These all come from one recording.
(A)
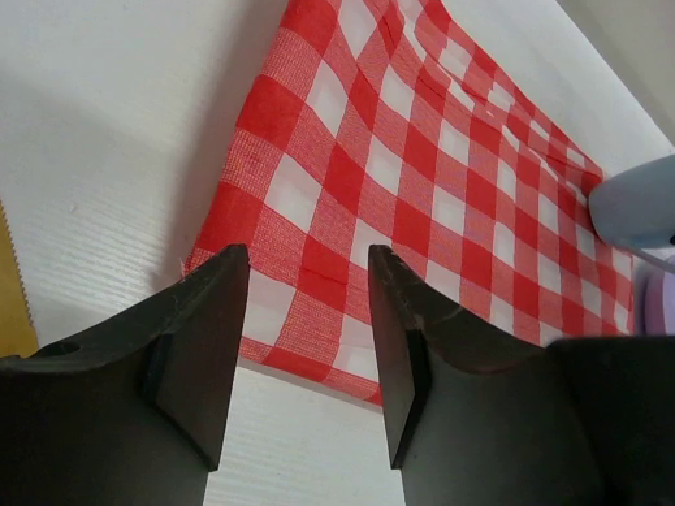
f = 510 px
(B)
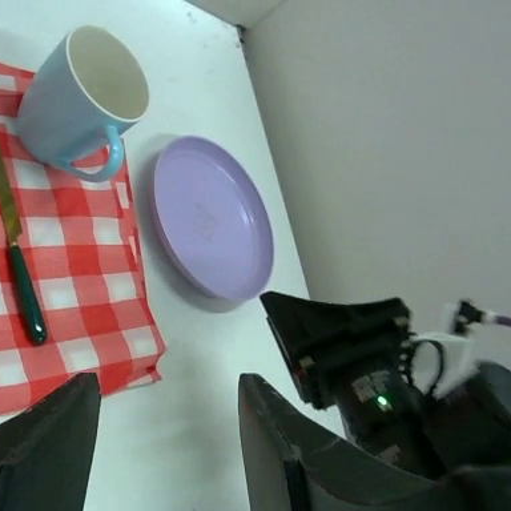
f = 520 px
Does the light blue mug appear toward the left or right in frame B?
Left.
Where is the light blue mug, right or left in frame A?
Right.
